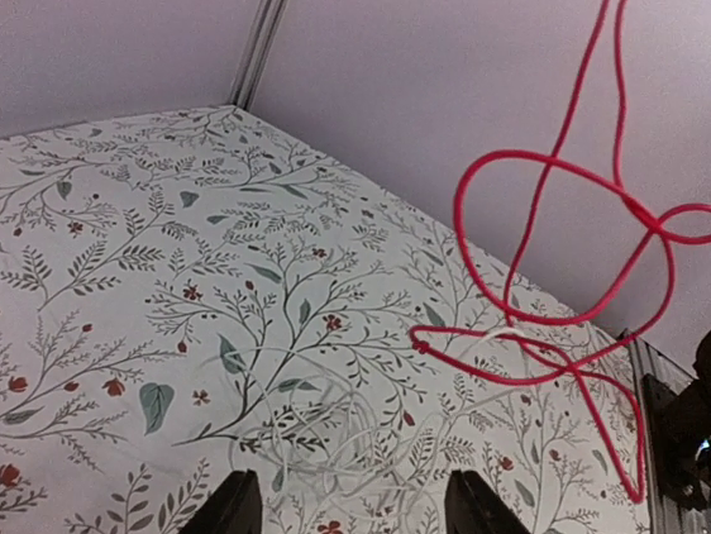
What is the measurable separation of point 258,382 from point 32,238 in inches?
7.91

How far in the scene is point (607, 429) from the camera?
34.4cm

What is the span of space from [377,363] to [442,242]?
0.838 feet

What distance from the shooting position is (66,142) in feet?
1.222

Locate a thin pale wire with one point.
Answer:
(332, 435)

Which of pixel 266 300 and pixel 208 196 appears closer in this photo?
pixel 266 300

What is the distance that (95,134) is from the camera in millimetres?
407

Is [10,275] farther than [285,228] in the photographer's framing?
No

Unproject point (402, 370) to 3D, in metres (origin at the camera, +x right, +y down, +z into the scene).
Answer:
(0.035, 0.076, 0.309)

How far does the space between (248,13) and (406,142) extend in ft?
1.081

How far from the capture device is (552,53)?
0.480 metres

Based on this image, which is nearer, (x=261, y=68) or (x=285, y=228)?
(x=285, y=228)

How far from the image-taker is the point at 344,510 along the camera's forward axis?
0.662 ft

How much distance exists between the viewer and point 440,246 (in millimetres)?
511

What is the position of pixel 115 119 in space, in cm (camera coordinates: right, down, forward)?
(-29.5, -18.2, 45.5)

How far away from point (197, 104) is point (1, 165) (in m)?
0.369

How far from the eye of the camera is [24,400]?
0.170 m

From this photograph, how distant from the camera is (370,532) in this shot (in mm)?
196
